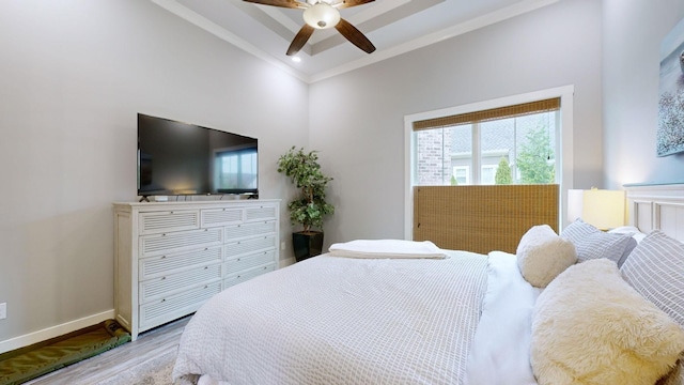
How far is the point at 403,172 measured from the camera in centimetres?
352

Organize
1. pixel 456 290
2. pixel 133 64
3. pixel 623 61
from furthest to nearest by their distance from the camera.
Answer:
pixel 133 64 → pixel 623 61 → pixel 456 290

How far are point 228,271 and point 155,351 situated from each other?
884mm

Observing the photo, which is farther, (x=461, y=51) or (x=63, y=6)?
(x=461, y=51)

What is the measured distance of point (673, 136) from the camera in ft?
4.26

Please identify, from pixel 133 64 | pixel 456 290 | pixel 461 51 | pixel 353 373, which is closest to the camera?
pixel 353 373

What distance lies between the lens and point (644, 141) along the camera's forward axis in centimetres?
164

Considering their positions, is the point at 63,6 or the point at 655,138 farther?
the point at 63,6

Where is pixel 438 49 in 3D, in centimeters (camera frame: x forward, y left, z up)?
(326, -117, 172)

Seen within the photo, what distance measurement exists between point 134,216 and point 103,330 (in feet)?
3.37

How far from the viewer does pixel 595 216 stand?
188cm

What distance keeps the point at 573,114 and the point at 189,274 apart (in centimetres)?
385

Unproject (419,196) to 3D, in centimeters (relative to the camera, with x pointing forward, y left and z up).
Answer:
(342, -98, -5)

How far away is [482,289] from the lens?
136 centimetres

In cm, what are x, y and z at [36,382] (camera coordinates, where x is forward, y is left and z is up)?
(166, 188, -117)

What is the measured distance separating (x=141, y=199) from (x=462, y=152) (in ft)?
11.1

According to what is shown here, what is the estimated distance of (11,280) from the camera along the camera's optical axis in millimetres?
1928

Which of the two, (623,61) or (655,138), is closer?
(655,138)

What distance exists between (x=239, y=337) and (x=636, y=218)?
2.39m

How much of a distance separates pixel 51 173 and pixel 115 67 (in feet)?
3.41

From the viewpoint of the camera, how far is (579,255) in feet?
4.45

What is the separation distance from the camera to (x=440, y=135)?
3385 mm

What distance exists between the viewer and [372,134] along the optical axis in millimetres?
3809
